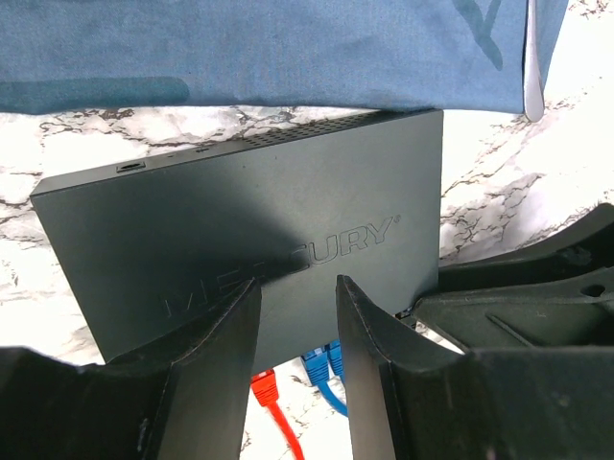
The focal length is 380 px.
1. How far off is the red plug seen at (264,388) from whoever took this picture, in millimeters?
about 186 millimeters
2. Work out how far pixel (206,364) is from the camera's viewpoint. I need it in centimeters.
about 7.8 centimeters
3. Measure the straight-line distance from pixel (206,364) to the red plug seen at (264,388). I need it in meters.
about 0.119 meters
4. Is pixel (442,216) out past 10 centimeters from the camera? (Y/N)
Y
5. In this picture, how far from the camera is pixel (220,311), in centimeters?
about 10.1 centimeters
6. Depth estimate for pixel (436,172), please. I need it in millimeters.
about 173 millimeters
